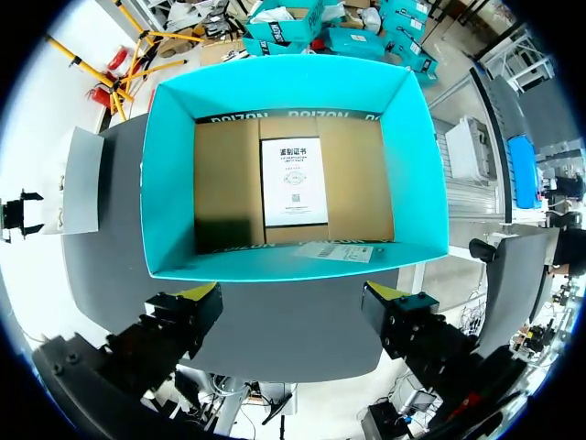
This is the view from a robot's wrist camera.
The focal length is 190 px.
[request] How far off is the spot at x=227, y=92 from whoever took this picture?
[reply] About 25.2 centimetres from the camera.
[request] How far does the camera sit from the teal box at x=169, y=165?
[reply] Around 25.5 centimetres.
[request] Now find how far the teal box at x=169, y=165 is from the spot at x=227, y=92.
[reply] approx 15.1 centimetres
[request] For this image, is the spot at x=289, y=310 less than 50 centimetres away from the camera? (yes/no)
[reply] Yes.
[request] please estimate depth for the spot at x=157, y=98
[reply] Around 19.1 centimetres.
